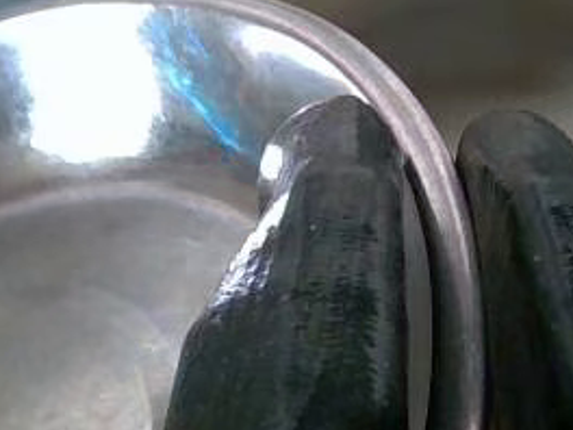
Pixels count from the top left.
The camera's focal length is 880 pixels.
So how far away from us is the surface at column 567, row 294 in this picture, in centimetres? 6.5 cm
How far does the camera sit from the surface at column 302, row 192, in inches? 3.0 in
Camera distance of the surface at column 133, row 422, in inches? 5.3 in
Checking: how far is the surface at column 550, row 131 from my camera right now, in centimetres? 8.5 cm
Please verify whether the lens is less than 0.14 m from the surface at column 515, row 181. Yes
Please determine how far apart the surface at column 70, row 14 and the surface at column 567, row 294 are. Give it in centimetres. 11.8 cm
